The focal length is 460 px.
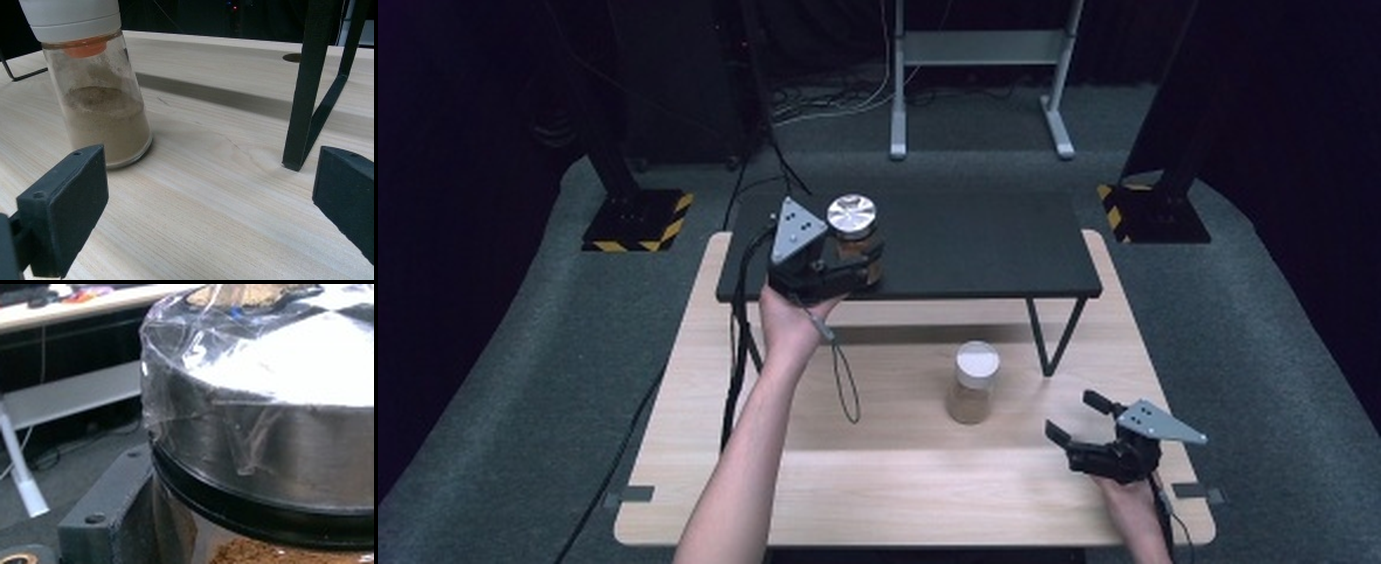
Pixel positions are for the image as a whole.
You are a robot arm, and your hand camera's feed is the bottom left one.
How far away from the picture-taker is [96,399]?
6.226 feet

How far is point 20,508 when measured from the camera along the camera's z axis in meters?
1.73

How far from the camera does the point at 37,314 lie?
1.40 m

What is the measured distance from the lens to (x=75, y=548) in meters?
0.07

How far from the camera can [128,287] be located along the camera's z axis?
5.266 ft

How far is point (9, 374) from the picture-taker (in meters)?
1.79

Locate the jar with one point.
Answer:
(330, 503)
